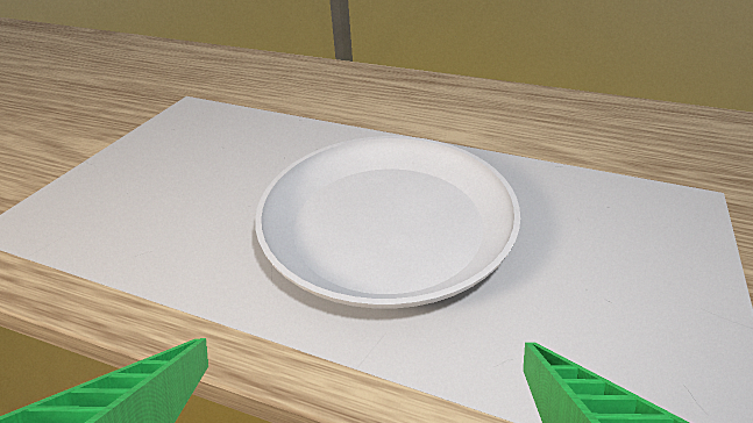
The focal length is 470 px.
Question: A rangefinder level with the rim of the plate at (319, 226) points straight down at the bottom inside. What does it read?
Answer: Roughly 0.8 inches.

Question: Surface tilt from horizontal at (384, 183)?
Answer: Roughly 0 degrees.

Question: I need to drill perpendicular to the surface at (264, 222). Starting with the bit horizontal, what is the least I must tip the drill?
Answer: Roughly 32 degrees.

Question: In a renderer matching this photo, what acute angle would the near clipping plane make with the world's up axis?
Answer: Roughly 39 degrees.

